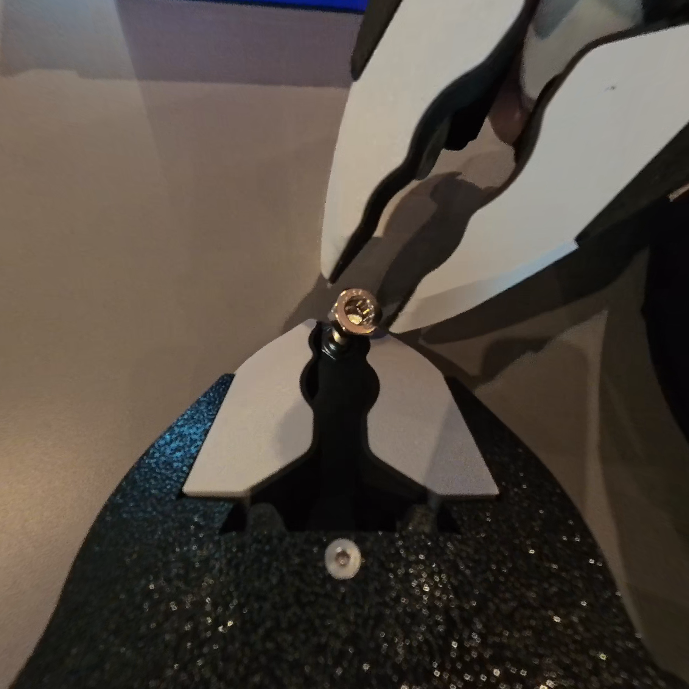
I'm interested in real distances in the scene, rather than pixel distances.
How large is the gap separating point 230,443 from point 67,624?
0.04 m

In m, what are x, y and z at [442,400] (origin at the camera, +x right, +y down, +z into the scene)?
(0.028, 0.016, 0.087)

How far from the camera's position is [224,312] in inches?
5.66

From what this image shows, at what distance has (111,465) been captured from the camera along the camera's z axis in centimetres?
11.9

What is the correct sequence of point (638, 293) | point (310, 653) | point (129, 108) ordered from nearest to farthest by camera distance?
point (310, 653) → point (129, 108) → point (638, 293)

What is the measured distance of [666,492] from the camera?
0.15 meters

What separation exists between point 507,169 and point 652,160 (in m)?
0.15

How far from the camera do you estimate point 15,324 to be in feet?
0.42

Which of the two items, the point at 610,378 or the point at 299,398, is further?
the point at 610,378

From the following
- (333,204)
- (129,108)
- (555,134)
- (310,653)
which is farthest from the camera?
(129,108)

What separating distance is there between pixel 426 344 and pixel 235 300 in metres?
0.10

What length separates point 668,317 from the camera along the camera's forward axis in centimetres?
17.5

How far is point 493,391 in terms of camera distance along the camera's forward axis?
0.16m

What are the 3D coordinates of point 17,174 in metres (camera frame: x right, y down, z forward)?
(-0.158, -0.082, 0.145)

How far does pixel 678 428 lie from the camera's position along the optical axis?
0.547ft

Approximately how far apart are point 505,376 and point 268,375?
0.12 meters

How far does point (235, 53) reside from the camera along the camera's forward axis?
18.9cm

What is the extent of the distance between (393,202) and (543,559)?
0.17 metres

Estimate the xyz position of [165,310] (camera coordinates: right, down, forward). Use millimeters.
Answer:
(-83, -16, 139)

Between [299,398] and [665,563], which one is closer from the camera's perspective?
[299,398]

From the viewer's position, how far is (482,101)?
0.331 feet

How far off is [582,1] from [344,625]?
14.7 centimetres
